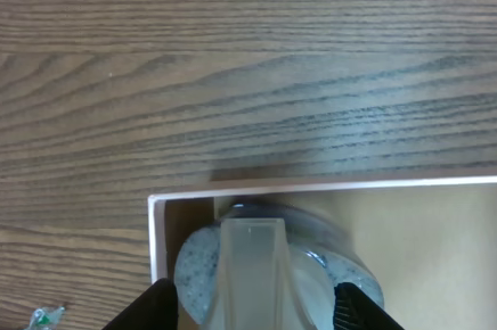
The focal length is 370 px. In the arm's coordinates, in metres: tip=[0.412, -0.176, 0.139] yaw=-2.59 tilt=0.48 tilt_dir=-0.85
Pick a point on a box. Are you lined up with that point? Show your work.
Box: pixel (489, 250)
Where the gripper would land: (277, 221)
Offset right in the picture ≈ 0.130 m
Offset up in the picture ≈ -0.016 m
Picture right, in the arm's axes = (cos(yaw), sin(yaw)) = (cos(-2.59), sin(-2.59)) = (-0.852, -0.524)
Picture up, in the arm's axes = (-sin(yaw), cos(yaw)) = (0.524, -0.852)
Move = offset right × picture right + offset up × picture up = 0.130 × (-0.852, -0.524) + (-0.016) × (0.524, -0.852) = (-0.119, -0.054) m
Goal = tip + move = (0.412, -0.176) + (-0.119, -0.054) = (0.293, -0.230) m
Length of the move = √((-0.119)² + (-0.054)²) = 0.131 m
Lined up (within 0.02 m)? 0.131 ≥ 0.02, so no
